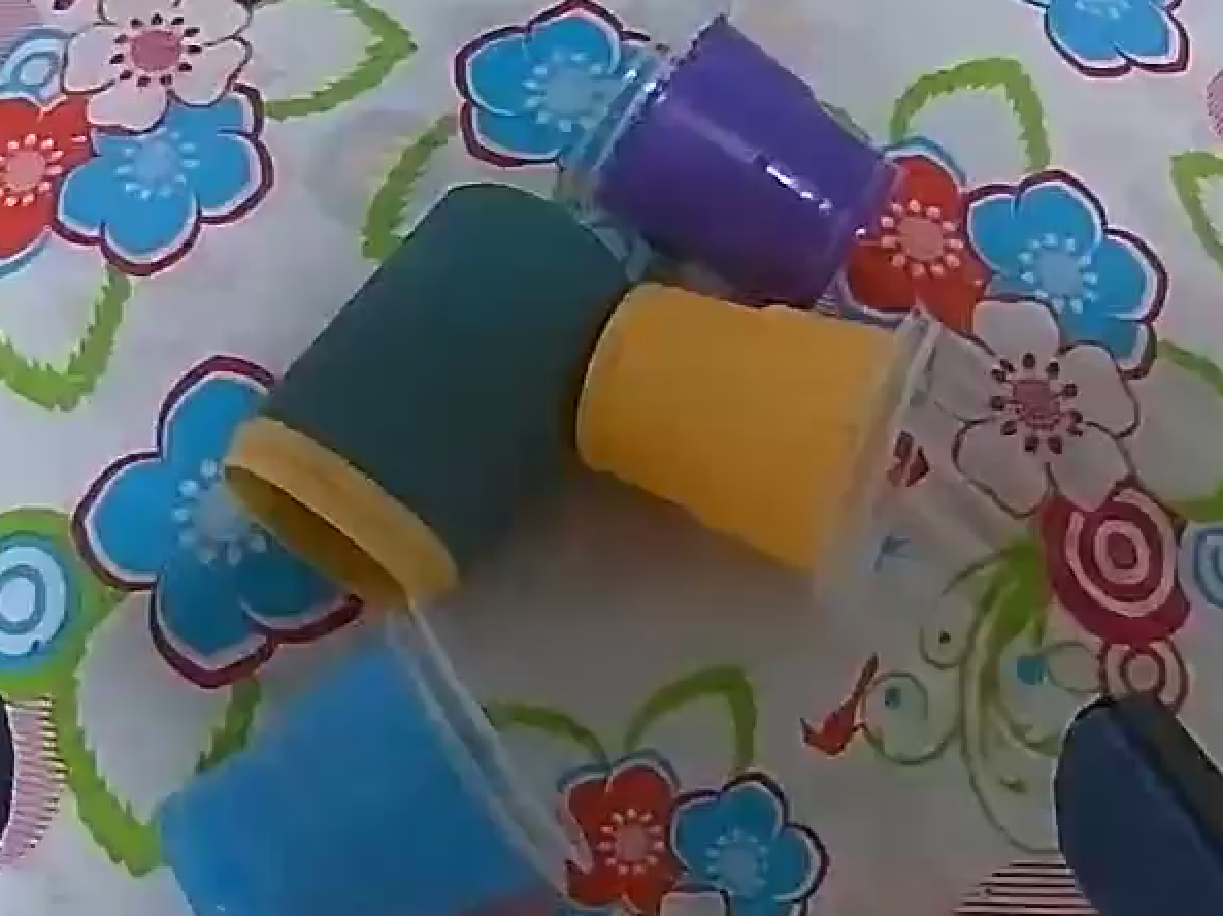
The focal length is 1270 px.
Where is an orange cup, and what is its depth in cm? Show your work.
Pixel: (759, 419)
Endpoints: (704, 524), (773, 308)
Size in the image = √((773 − 704)² + (524 − 308)²) = 227 px
True size ≈ 5.7 cm
Depth = focal length × true size ÷ size in the image = 1270 × 5.7 ÷ 227 = 31.9 cm
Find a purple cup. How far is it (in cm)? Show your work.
Pixel: (714, 149)
Endpoints: (621, 89), (857, 236)
Size in the image = √((857 − 621)² + (236 − 89)²) = 278 px
True size ≈ 7.8 cm
Depth = focal length × true size ÷ size in the image = 1270 × 7.8 ÷ 278 = 35.6 cm
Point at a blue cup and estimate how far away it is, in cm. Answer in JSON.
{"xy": [370, 809], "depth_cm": 25.2}
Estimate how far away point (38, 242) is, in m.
0.397
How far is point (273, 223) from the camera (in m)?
0.401
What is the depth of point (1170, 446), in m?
0.362
